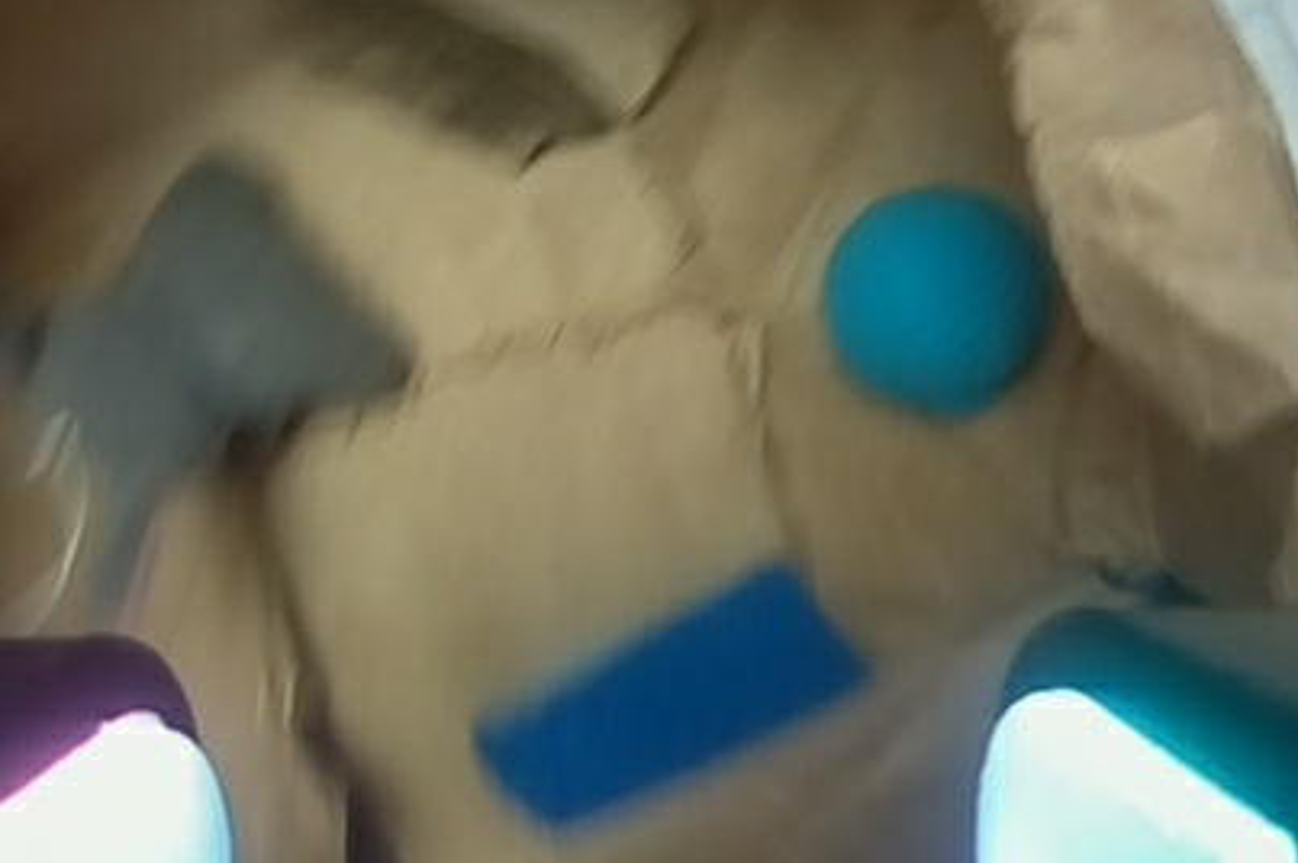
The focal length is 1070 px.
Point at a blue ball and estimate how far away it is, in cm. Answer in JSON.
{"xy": [938, 301], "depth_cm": 19.4}
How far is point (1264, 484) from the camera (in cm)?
12.2
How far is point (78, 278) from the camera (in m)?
0.22
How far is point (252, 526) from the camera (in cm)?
21.8
